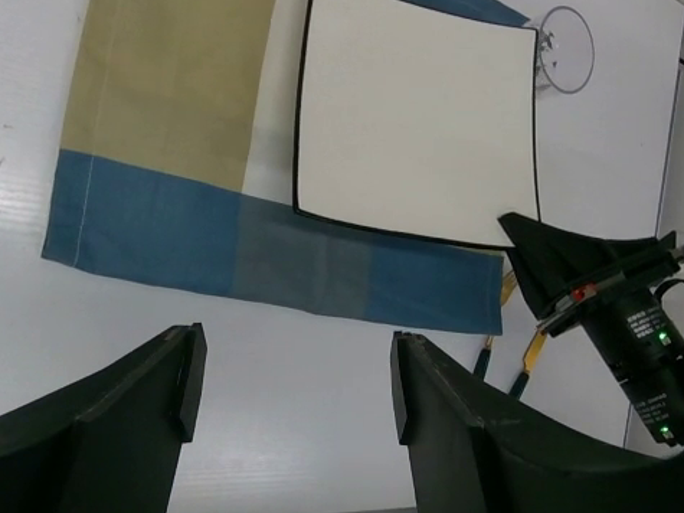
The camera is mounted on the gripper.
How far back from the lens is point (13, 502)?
~2.4 in
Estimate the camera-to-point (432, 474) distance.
~4.1 in
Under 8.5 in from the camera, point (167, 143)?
no
